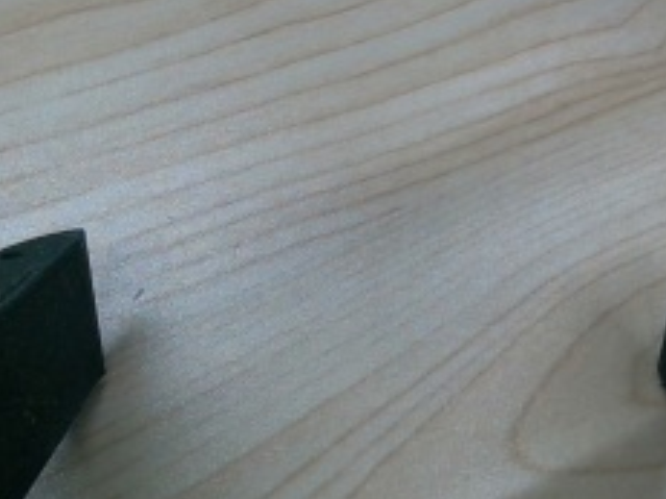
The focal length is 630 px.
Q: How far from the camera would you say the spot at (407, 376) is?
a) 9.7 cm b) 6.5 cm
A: a)
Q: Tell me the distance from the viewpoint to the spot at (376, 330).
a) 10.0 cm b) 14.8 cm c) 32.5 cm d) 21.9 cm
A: a)
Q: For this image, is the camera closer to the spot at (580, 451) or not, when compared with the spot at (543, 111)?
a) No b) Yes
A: b)
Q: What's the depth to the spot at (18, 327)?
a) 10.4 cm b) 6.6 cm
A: b)
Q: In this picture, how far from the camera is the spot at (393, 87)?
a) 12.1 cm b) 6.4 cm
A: a)
